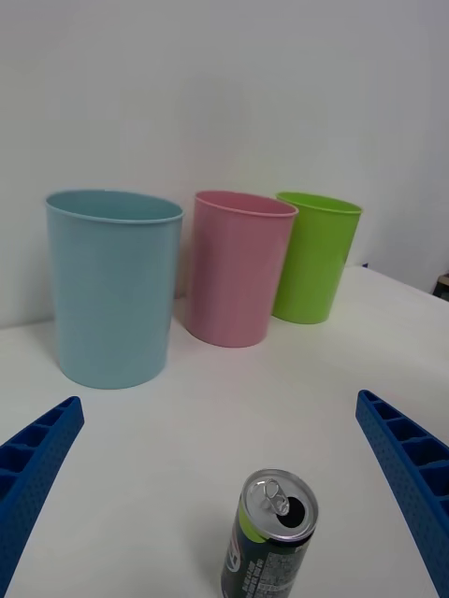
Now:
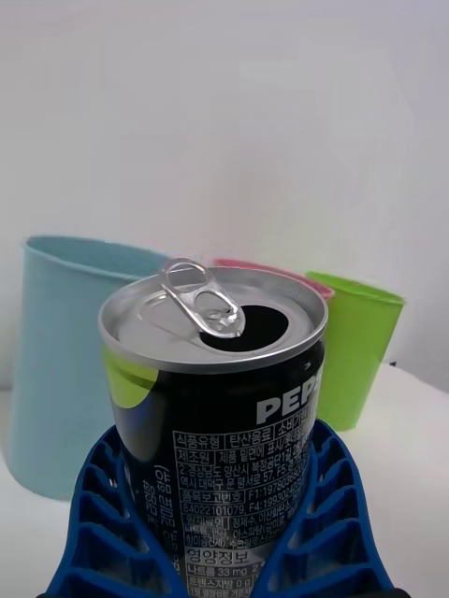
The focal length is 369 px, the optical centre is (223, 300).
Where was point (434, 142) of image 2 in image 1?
[392, 47]
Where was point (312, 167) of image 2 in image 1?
[274, 92]
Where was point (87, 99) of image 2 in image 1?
[61, 58]
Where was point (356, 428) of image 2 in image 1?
[328, 320]
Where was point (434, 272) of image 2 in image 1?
[398, 176]
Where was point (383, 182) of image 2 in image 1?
[343, 96]
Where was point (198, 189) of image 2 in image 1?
[172, 128]
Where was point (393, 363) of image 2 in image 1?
[365, 265]
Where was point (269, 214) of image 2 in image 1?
[239, 143]
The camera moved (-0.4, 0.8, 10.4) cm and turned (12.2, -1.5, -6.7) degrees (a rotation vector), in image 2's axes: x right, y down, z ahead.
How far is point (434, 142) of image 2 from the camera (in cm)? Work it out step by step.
Same point in image 1: (392, 47)
Lens distortion: small
Without the rotation = (392, 47) rotated by (-12.2, 1.5, 6.7) degrees = (407, 166)
Disparity in x = 407 - 434 = -27 px
Pixels from centre = 407 - 223 = 184 px
Depth = (focal length × move right - pixels from centre × move ahead) / disparity = (369 × (-0.4) - 184 × 10.4) / (-27) = (-147.6 - 1913.6) / (-27) = -2061.2 / (-27) = 76.3 cm
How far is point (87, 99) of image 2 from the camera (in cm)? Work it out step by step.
Same point in image 1: (61, 58)
Lens distortion: small
Without the rotation = (61, 58) rotated by (-12.2, 1.5, 6.7) degrees = (111, 145)
Disparity in y = 145 - 99 = 46 px
Pixels from centre = 145 - 300 = -155 px
Depth = (focal length × move down - pixels from centre × move ahead) / disparity = (369 × 0.8 - (-155) × 10.4) / 46 = (295.2 - (-1612)) / 46 = 1907.2 / 46 = 41.5 cm
